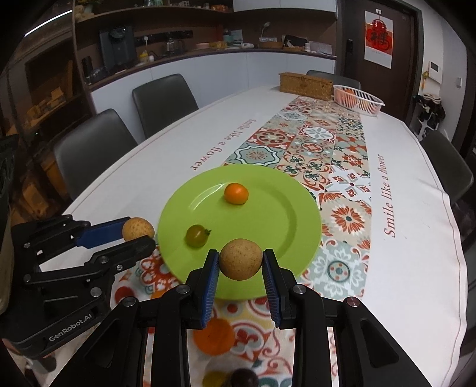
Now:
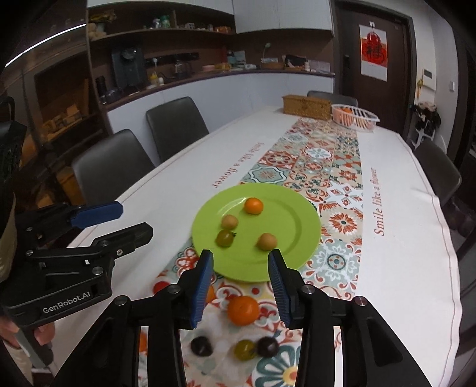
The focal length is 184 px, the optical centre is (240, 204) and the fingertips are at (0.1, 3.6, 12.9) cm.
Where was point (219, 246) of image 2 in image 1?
[188, 246]
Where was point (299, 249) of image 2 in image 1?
[292, 253]
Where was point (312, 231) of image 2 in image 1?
[310, 229]
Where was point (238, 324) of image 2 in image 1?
[207, 353]
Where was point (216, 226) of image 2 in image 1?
[187, 220]
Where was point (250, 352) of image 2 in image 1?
[223, 385]
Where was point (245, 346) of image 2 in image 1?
[216, 379]
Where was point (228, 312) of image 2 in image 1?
[194, 338]
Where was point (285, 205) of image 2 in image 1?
[277, 193]
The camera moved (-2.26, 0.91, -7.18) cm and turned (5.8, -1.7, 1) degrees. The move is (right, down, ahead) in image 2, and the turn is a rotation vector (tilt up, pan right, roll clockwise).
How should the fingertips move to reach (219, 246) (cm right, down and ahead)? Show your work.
In image 1: (188, 246)
Lens distortion: small
Without the rotation = (188, 246) rotated by (-5.8, 1.7, -1) degrees = (193, 267)
Parallax in x = 193 - 219 = -26 px
Pixels from centre = 193 - 240 = -47 px
Depth = (focal length * move right - pixels from centre * move ahead) / parallax = (184 * (-2.26) - (-47) * (-7.18)) / (-26) = (-415.84 - 337.46) / (-26) = -753.3 / (-26) = 29.0 cm
Right of the camera ~ -3.5 cm
Down from the camera ~ 6.7 cm
Offset = (right, down, depth) - fingertips = (-3.5, 6.7, 29.0) - (0.1, 3.6, 12.9) = (-3.6, 3.1, 16.1) cm
Would closing now pinch that exact spot? no
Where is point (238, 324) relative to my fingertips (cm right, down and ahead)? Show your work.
In image 1: (207, 353)
Lens distortion: too large to triangulate
Estimated depth ~ 18.9 cm
Right of the camera ~ -0.3 cm
Down from the camera ~ 14.6 cm
Offset = (right, down, depth) - fingertips = (-0.3, 14.6, 18.9) - (0.1, 3.6, 12.9) = (-0.4, 11.0, 6.0) cm
Would closing now pinch that exact spot? no
